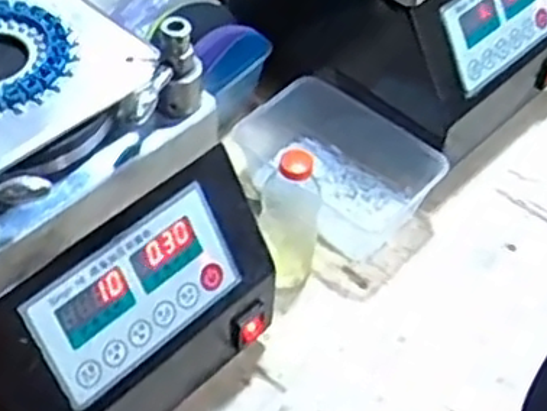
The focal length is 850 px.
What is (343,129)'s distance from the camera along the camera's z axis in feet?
2.855

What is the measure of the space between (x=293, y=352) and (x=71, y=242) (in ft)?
0.881

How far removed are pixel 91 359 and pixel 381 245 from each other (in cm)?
33.7

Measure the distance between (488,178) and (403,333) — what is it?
215 millimetres

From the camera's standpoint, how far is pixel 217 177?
607 millimetres

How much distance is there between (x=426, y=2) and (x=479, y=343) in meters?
0.299

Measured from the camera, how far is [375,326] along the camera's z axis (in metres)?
0.765

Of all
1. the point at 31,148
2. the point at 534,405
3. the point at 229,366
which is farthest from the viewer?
the point at 229,366

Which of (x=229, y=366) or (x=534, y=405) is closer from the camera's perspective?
(x=534, y=405)

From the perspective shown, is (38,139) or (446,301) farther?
(446,301)

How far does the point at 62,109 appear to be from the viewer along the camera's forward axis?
1.705 ft

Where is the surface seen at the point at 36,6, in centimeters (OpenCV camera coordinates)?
(-16.5, -13.9, 57.3)

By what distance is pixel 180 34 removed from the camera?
1.736 ft

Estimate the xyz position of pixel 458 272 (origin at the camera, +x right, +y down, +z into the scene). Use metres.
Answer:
(0.170, 0.061, 0.810)

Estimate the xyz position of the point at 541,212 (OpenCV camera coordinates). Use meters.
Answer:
(0.266, 0.005, 0.872)

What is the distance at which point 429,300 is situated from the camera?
78.7cm

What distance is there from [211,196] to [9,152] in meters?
0.162

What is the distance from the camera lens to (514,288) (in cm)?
80.5

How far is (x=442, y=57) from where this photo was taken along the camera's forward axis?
0.772m

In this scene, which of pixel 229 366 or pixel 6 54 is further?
pixel 229 366

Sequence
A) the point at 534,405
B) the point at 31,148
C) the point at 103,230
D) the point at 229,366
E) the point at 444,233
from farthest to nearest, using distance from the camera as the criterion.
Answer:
the point at 444,233, the point at 229,366, the point at 103,230, the point at 31,148, the point at 534,405

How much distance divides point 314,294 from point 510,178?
0.848 feet

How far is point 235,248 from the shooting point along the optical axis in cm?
63.7
